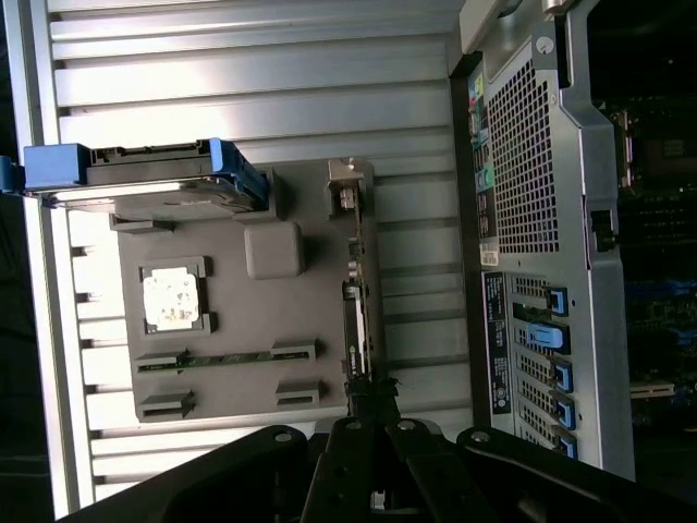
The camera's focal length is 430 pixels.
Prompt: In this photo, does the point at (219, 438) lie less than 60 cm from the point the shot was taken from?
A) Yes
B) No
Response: A) Yes

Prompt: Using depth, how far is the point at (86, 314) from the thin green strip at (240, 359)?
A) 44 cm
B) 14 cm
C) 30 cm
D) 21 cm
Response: B) 14 cm

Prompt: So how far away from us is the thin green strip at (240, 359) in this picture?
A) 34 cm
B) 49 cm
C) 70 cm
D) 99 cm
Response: A) 34 cm

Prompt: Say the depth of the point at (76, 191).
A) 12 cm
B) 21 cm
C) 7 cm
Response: B) 21 cm

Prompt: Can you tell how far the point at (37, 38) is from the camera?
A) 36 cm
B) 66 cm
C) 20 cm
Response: A) 36 cm

